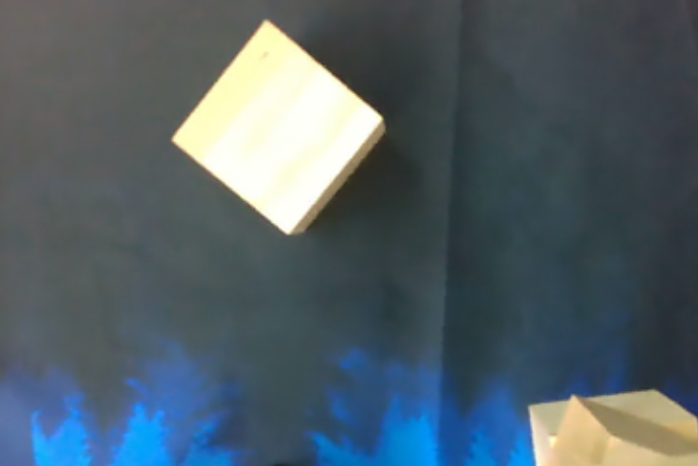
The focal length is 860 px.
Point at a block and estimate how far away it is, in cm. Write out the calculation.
Position in the image: (281, 132)
Opposite edges: (217, 79), (344, 181)
Apparent span = sqrt((344 - 217)^2 + (181 - 79)^2) = 163 px
Physical span ≈ 6.3 cm
Depth = focal length * physical span / apparent span = 860 * 6.3 / 163 = 33.2 cm
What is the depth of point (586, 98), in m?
0.396
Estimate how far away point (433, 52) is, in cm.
39.4
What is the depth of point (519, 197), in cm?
40.1
